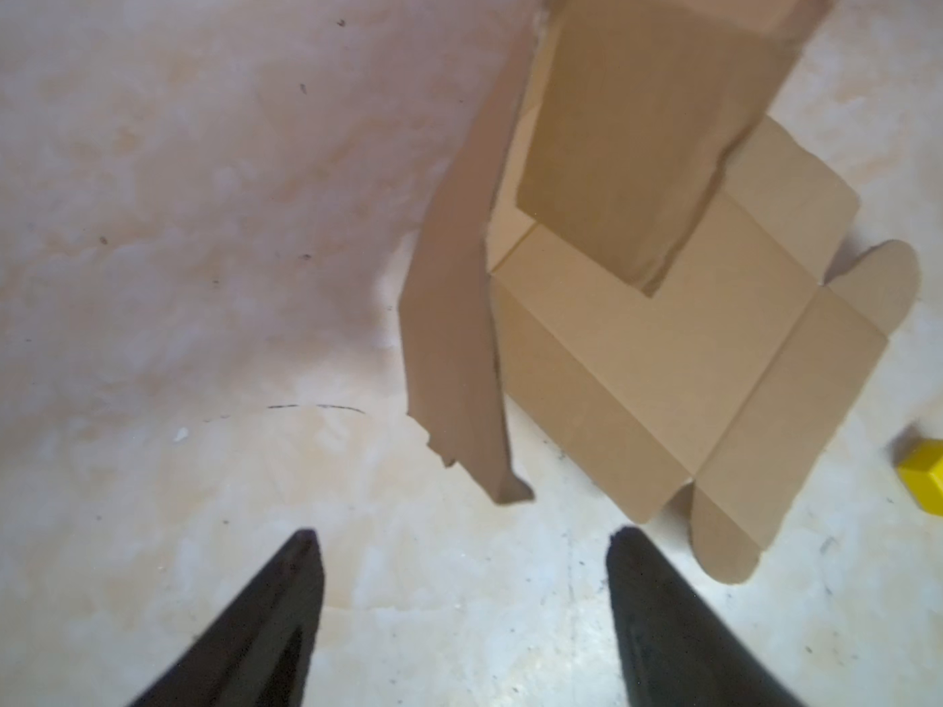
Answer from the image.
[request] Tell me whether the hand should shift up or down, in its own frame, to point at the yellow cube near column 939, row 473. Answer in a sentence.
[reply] For pointing at the yellow cube near column 939, row 473, the required vertical shift in the gripper frame is down.
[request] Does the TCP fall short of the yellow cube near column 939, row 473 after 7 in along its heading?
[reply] no
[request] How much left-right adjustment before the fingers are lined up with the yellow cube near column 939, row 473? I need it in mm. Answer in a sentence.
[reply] To be in line with the yellow cube near column 939, row 473, the fingertips should slide 262 mm right.
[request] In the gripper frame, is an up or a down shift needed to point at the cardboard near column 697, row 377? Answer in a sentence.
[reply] In gripper coordinates, the vertical direction toward the cardboard near column 697, row 377 is down.
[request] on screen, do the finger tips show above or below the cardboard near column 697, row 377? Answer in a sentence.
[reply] The finger tips appear below the cardboard near column 697, row 377 in the photo.
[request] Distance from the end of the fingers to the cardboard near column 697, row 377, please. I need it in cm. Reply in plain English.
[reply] Straight-line range from the fingertips to the cardboard near column 697, row 377: 19.2 cm.
